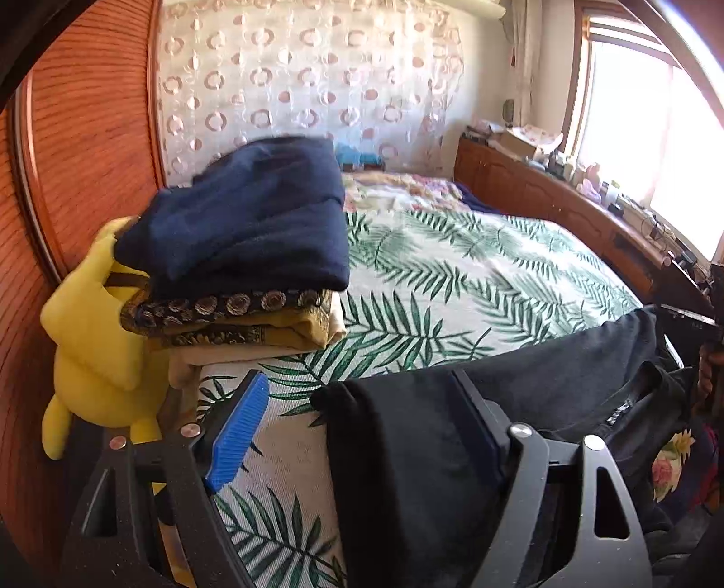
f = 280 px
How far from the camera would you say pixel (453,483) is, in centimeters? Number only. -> 13.2
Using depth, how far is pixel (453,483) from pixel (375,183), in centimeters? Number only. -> 125.4
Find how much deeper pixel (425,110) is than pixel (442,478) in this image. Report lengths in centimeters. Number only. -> 149.9
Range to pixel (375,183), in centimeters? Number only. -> 119.8
